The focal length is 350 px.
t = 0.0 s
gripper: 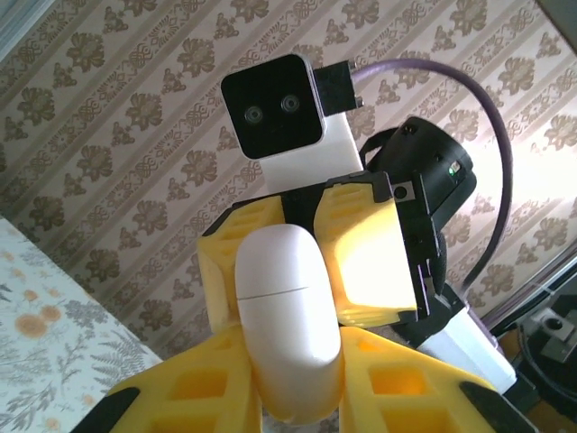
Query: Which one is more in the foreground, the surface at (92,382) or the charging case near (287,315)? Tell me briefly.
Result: The charging case near (287,315).
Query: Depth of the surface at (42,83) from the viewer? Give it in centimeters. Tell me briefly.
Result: Around 62.4 centimeters.
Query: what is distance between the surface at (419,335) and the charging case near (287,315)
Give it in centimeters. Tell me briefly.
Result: Approximately 24.0 centimeters.
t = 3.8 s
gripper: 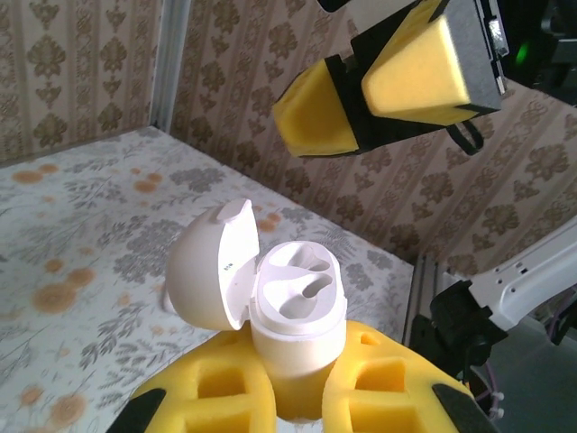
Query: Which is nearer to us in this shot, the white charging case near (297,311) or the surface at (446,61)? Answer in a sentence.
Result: The nearer one is the white charging case near (297,311).
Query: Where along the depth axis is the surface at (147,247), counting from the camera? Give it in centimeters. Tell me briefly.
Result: Roughly 54.1 centimeters from the viewpoint.
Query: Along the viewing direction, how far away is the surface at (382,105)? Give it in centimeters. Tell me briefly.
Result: 13.7 centimeters.
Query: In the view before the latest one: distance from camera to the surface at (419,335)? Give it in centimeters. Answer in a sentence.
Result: I'd say 27.4 centimeters.
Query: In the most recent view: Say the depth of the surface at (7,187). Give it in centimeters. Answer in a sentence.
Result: It's 54.3 centimeters away.
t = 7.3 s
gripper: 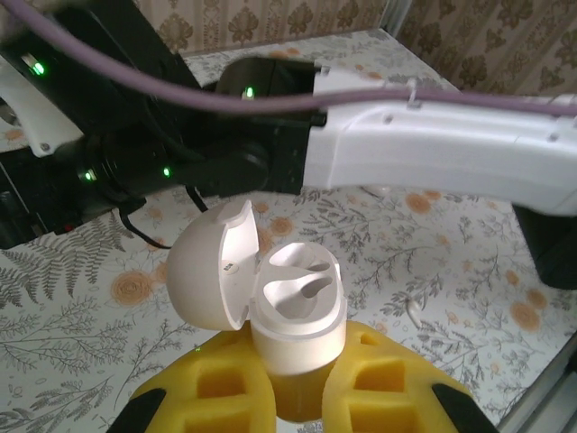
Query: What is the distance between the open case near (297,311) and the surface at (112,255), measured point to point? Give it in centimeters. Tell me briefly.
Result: Around 37.1 centimeters, point to point.
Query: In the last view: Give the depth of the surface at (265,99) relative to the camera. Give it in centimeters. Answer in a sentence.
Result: Its depth is about 18.3 centimeters.
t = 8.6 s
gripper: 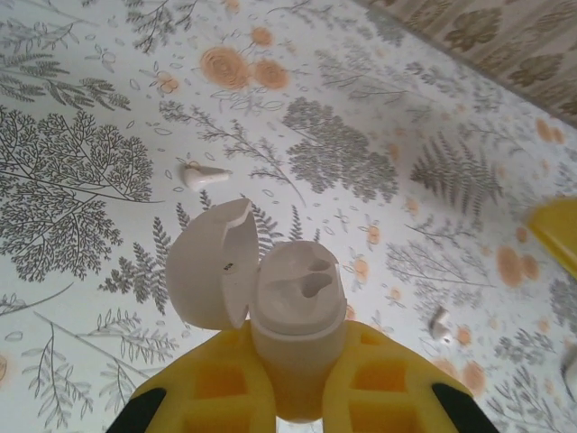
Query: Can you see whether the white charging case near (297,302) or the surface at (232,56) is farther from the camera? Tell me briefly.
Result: Probably the surface at (232,56).
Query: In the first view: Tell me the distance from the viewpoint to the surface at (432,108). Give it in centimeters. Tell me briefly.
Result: Roughly 64.6 centimeters from the viewpoint.
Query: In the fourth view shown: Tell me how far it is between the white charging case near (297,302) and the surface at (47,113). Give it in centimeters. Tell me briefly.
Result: Approximately 22.5 centimeters.
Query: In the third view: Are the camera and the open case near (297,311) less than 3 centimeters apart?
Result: No.
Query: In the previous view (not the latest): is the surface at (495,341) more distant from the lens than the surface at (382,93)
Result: Yes.
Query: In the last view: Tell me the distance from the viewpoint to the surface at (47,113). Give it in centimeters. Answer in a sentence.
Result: The camera is 21.6 centimeters from the surface at (47,113).
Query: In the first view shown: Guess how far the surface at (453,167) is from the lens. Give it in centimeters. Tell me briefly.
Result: Estimated at 22.4 centimeters.
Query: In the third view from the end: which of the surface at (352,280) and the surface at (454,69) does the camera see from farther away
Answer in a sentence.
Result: The surface at (352,280) is deeper.
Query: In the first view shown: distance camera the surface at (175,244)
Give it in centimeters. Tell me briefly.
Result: Around 67.2 centimeters.
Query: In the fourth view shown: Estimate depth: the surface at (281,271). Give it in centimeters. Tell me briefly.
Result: 7.9 centimeters.
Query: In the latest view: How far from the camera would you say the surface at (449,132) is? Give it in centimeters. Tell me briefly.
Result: Maybe 41.1 centimeters.
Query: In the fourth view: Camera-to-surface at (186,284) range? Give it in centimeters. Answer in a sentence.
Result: The camera is 6.8 centimeters from the surface at (186,284).
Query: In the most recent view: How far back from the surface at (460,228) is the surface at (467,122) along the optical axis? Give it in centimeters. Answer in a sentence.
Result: My estimate is 6.1 centimeters.
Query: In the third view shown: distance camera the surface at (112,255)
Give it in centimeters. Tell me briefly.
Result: Looks like 38.6 centimeters.
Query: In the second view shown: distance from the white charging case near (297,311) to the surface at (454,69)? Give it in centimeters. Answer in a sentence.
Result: The distance is about 11.4 centimeters.
